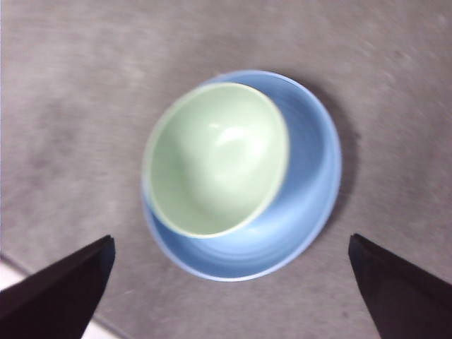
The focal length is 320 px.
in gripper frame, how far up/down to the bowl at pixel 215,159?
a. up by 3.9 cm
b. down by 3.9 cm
b. down by 3.9 cm
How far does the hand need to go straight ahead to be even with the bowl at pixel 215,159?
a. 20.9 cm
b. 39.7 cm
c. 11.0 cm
a. 20.9 cm
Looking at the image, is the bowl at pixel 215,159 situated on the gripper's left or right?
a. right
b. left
b. left
